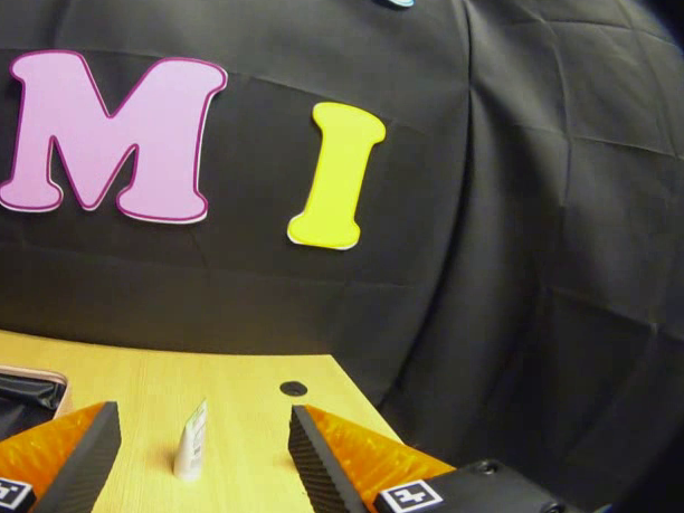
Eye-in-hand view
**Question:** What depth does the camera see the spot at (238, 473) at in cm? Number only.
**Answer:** 39.5

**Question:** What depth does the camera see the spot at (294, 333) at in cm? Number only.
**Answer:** 74.8

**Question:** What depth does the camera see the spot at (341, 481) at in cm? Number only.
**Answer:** 8.7

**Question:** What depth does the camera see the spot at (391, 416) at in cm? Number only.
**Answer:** 92.4

